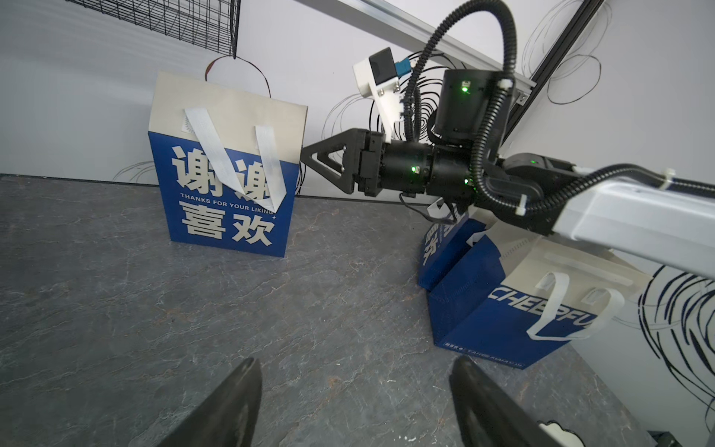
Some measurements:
Question: From where this photo was taken, how far away is point (369, 63) in inches? Round it. Answer in JSON.
Answer: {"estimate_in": 11}

Question: depth from camera for point (188, 347)
I need it in inches. Round it. Answer in JSON.
Answer: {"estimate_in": 13}

Question: Report the depth value at point (572, 39). I need it in inches. Round it. Answer in JSON.
Answer: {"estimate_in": 26}

Question: please estimate depth for point (436, 432)
I need it in inches. Round it. Answer in JSON.
Answer: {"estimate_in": 15}

Question: Taking depth into account, what's the distance between point (436, 432) and point (501, 269) in inches? Round it. Answer in JSON.
Answer: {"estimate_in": 10}

